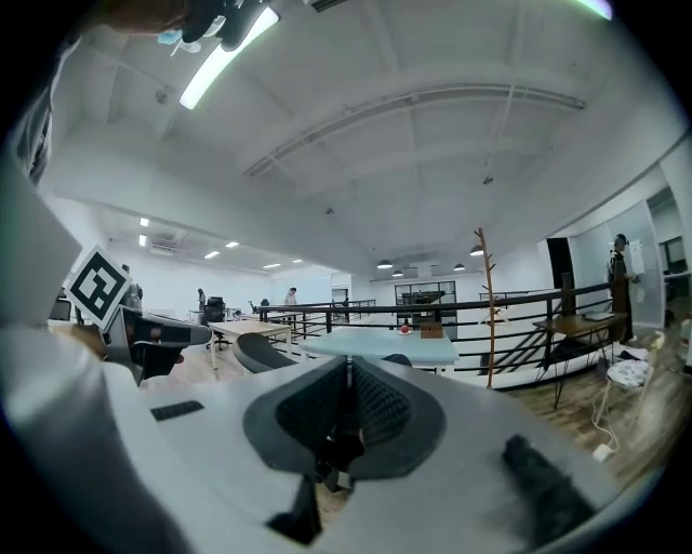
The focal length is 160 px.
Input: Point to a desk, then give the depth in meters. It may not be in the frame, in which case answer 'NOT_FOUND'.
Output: [377, 344], 1.31 m
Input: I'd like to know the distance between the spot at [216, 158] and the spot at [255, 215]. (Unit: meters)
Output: about 1.30 m
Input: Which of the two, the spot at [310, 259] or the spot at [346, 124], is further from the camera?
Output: the spot at [310, 259]
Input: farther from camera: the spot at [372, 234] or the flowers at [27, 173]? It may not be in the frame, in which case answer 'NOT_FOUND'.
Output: NOT_FOUND
